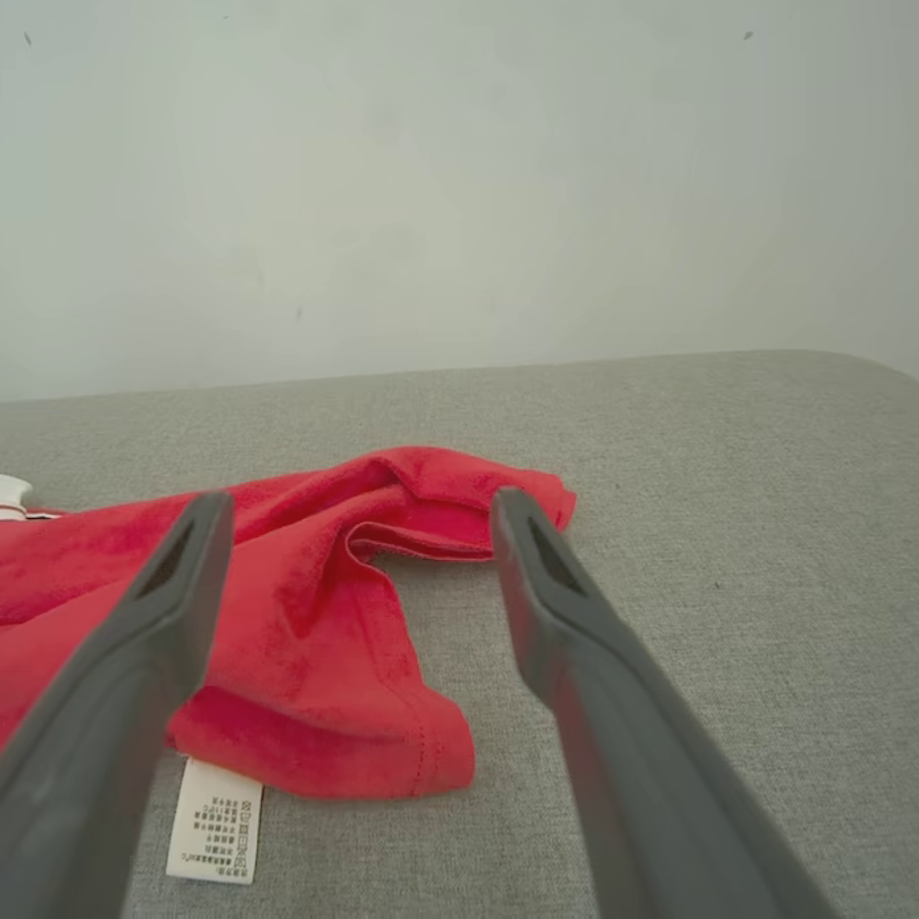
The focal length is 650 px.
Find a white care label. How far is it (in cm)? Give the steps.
Position in the image: (216, 830)
Endpoints: (176, 816), (257, 827)
Apparent span = √((257 - 176)² + (827 - 816)²) = 82 px
Physical span ≈ 2.5 cm
Depth = focal length × physical span / apparent span = 650 × 2.5 / 82 = 19.8 cm
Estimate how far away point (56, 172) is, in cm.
54.7
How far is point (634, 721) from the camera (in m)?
0.068
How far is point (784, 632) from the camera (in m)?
0.241
